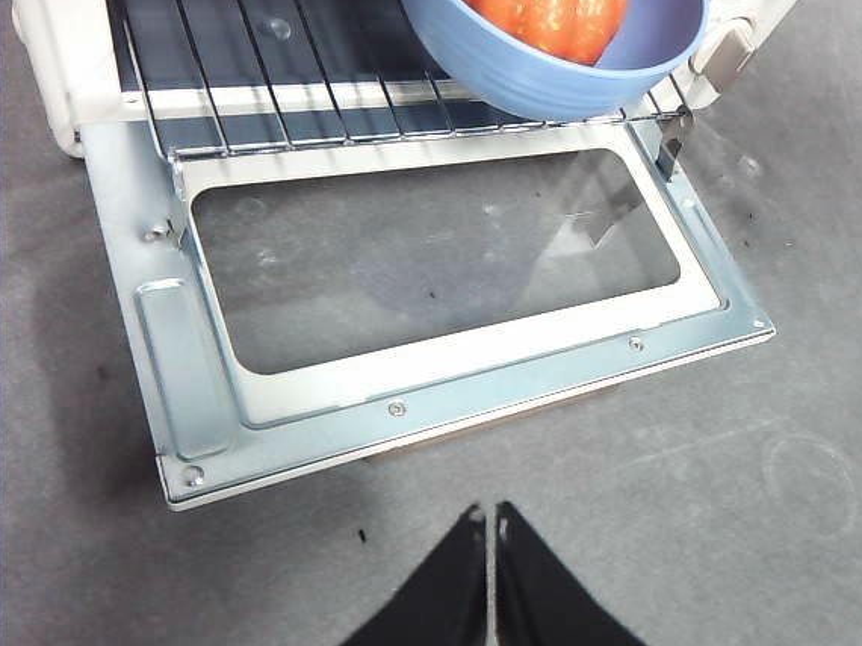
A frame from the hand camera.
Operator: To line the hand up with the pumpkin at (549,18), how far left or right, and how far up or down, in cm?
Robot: Translate 2.1 cm right and 10.1 cm up.
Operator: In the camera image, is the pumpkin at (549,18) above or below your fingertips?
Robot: The pumpkin at (549,18) appears above the fingertips in the camera image.
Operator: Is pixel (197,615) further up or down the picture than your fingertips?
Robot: In the picture, pixel (197,615) appears further down.
